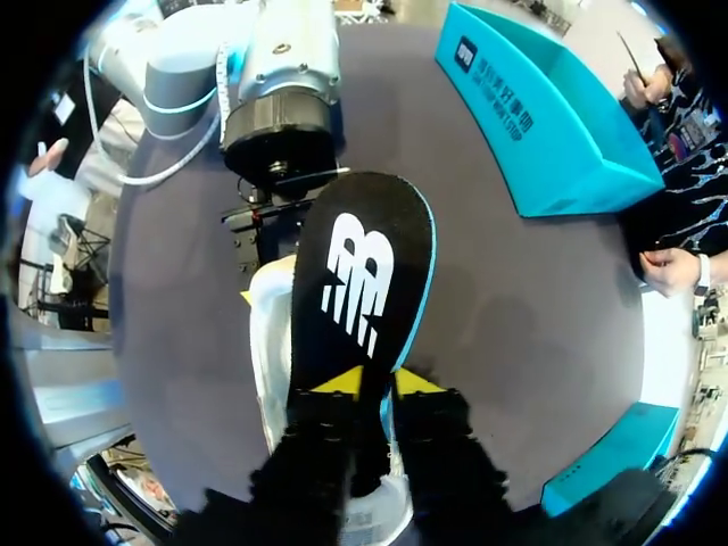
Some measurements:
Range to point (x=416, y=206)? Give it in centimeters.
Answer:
approx. 9.1 cm
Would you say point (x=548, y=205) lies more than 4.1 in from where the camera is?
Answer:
yes
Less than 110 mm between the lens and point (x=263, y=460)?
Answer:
no
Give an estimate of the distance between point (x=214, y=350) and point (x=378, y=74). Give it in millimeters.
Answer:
approx. 452 mm
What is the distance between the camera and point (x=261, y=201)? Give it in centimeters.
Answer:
approx. 16.7 cm
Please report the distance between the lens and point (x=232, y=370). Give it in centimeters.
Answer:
approx. 20.5 cm
